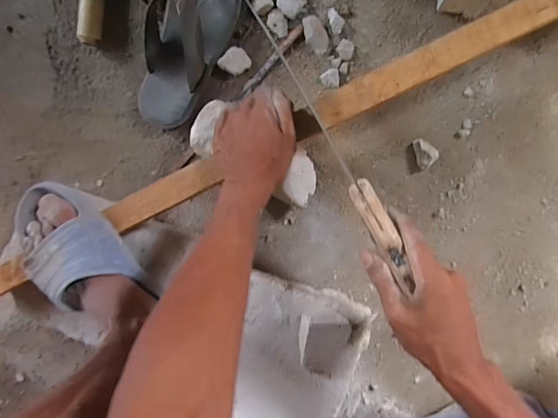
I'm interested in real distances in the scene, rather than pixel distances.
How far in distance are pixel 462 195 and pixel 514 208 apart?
7.7 cm

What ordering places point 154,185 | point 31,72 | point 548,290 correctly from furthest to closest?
point 31,72
point 548,290
point 154,185

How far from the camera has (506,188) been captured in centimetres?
56.7

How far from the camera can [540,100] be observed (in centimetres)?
55.1

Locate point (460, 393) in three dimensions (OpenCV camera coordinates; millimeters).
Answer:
(153, 156, 331)

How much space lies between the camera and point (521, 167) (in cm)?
55.8

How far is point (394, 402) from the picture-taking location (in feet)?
1.998

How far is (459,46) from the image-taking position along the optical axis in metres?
0.439

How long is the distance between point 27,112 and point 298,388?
0.616 metres

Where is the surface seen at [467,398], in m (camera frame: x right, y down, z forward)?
(0.158, 0.159, 0.327)

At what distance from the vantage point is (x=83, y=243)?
46.7 centimetres

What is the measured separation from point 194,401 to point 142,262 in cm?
35.2

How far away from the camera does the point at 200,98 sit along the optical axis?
60.4 centimetres

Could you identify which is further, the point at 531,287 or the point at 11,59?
the point at 11,59

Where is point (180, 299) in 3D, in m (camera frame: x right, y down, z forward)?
(-0.069, 0.064, 0.281)

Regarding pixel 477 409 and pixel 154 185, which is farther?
pixel 154 185

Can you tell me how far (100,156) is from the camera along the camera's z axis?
65.5 cm

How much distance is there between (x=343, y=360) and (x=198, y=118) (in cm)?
38.4

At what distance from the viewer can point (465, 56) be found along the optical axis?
1.451ft

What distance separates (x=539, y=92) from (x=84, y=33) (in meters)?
0.676

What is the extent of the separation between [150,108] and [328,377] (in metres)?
0.467

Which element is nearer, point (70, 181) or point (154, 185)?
point (154, 185)

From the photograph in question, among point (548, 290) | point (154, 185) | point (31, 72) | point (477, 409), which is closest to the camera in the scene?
point (477, 409)
